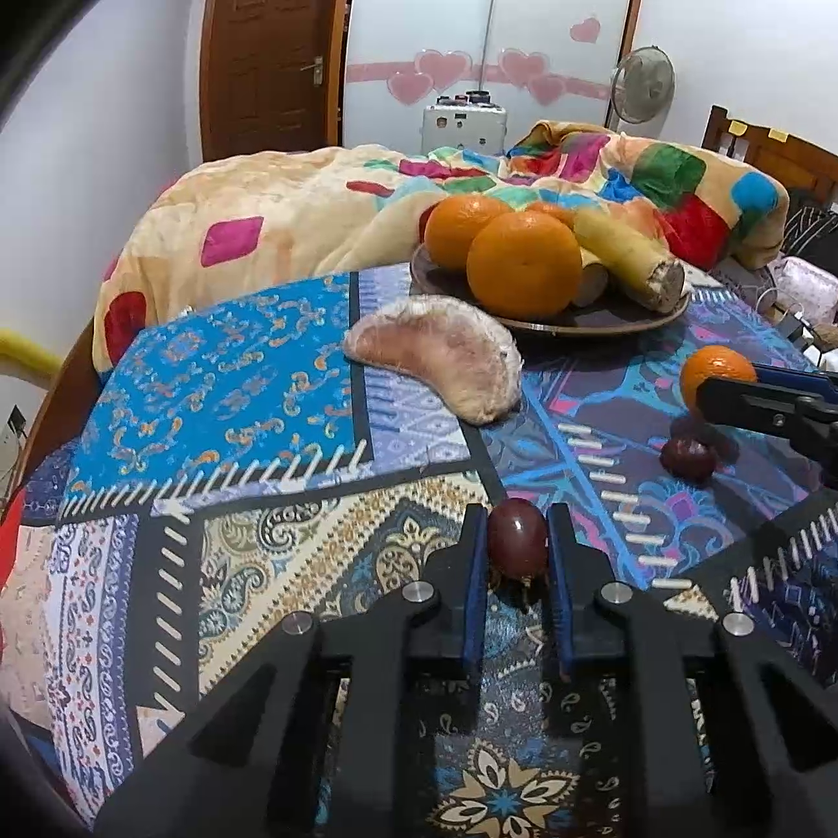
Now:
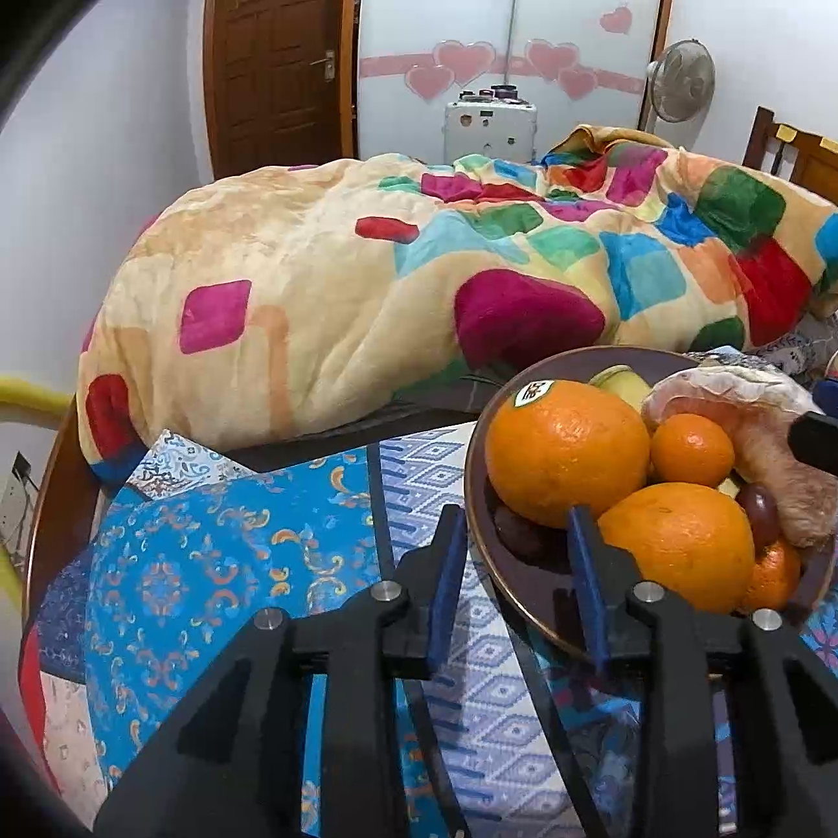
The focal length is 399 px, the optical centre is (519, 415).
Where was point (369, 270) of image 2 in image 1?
[358, 207]
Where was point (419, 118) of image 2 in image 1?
[399, 120]
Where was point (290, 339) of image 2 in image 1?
[294, 249]
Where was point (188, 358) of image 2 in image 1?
[206, 270]
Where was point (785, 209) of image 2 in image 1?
[705, 171]
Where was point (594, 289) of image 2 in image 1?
hidden
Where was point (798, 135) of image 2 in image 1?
[748, 128]
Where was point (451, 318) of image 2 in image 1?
[416, 231]
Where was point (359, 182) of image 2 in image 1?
[348, 162]
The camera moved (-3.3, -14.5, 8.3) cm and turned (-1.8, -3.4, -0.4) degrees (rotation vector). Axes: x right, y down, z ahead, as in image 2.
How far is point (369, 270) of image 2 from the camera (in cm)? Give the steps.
Match in image 1: (358, 207)
Lens distortion: too large to triangulate
Depth ≈ 37.4 cm
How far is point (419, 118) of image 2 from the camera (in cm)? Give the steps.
Match in image 1: (399, 120)
Lens distortion: too large to triangulate
Depth ≈ 139.0 cm
